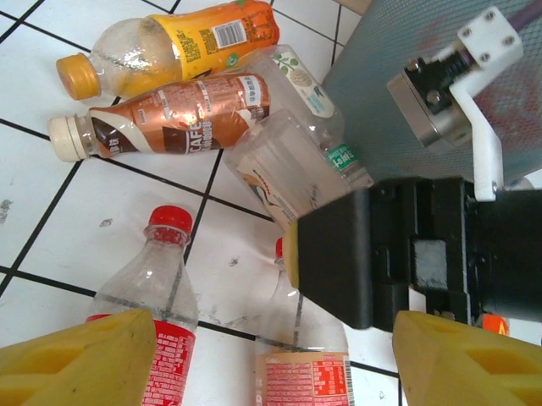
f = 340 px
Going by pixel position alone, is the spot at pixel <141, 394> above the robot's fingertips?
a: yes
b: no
b
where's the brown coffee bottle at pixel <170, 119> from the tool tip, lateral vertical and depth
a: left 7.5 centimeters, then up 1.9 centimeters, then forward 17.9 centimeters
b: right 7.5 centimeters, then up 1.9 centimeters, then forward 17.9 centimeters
a
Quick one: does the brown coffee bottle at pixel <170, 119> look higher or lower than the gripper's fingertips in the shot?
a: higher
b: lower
a
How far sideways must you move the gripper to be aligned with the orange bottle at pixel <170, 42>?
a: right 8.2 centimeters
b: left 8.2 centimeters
b
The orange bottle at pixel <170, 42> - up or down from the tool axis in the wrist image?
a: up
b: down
a
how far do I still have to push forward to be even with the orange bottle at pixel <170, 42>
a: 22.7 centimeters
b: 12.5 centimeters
a
